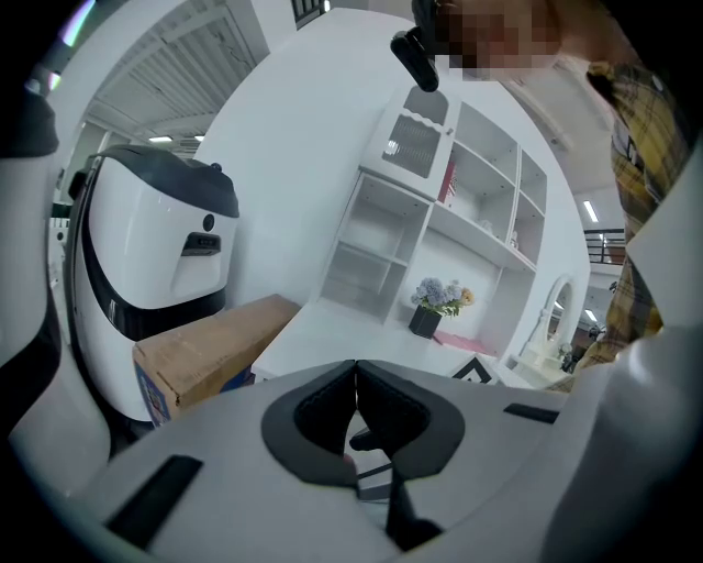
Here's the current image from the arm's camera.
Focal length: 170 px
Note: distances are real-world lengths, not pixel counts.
- How far are point (216, 374) and point (425, 168) from each other? No need to be exact.
- 819 mm.
- How far are point (411, 309) and point (383, 140) from each other? No need to be exact.
- 764 mm.
- How far are point (466, 255) and point (246, 345) from each other? No need to be exact.
- 1036 mm.
- Is point (383, 140) nearer the camera than point (411, 309) is?
- Yes.
- Looking at this photo, is point (425, 168) farther from the camera than point (466, 255)?
- No.
